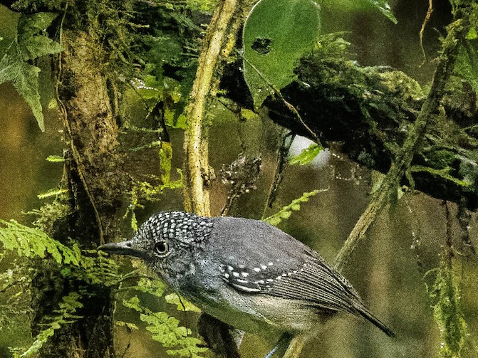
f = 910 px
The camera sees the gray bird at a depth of 31.1 cm.
